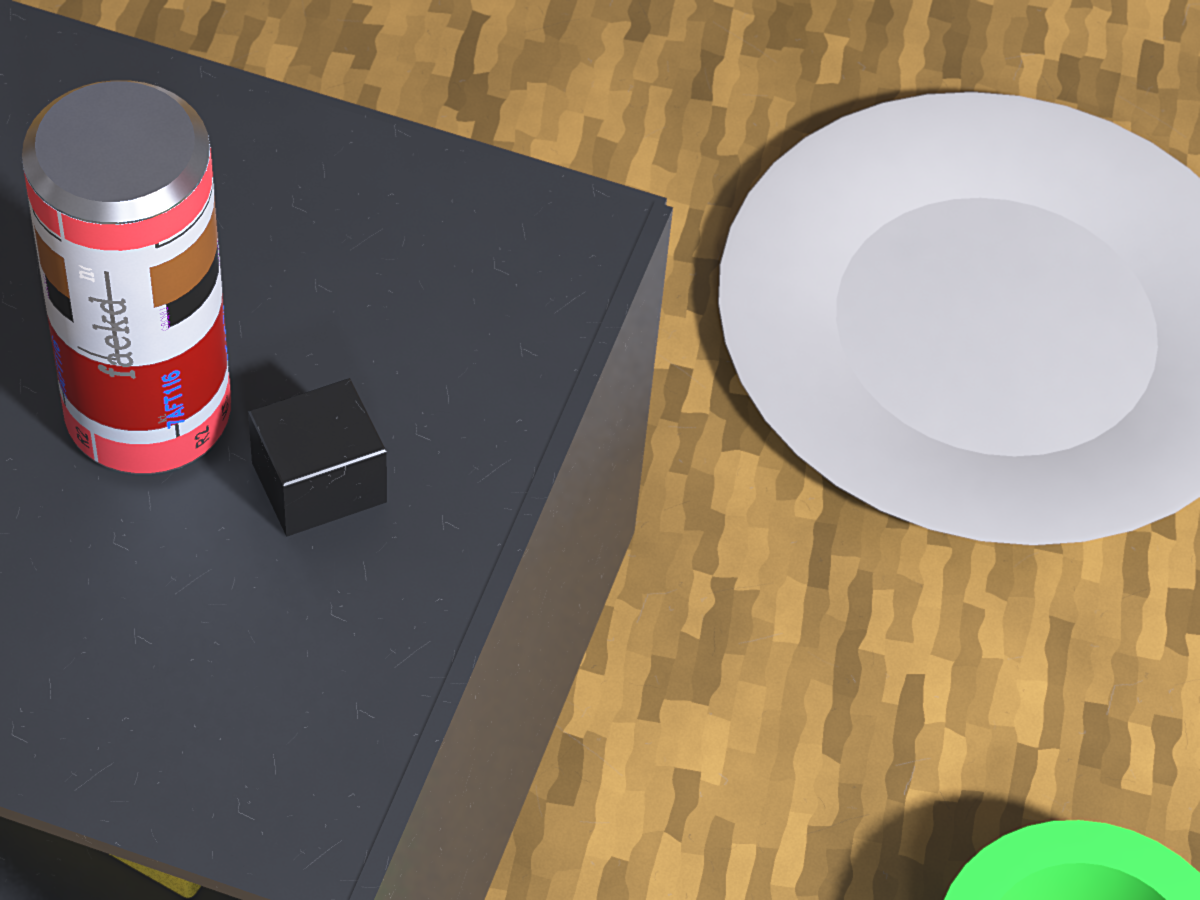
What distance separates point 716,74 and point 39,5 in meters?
0.304

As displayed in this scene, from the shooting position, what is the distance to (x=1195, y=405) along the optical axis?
3.973ft

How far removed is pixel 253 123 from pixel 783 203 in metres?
0.311

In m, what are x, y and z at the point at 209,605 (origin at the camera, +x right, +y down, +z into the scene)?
(-0.120, 0.048, 0.906)

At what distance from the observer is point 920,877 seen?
3.586 ft

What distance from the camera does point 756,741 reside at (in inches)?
44.18

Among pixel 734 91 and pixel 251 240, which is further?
pixel 734 91

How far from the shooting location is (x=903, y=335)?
1232mm

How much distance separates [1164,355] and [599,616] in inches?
10.71

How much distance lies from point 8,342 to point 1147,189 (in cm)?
53.9

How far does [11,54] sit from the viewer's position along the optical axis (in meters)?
1.029

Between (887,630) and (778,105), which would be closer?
(887,630)

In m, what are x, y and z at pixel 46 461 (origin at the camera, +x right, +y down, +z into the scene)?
(-0.176, 0.004, 0.933)

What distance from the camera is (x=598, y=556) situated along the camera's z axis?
1093 mm

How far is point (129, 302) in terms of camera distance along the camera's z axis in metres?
0.854

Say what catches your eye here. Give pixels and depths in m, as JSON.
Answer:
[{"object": "plate", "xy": [977, 316], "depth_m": 1.240}, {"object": "can", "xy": [130, 273], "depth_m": 0.844}]

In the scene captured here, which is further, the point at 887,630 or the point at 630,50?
the point at 630,50

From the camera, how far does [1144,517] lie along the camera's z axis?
1172 mm
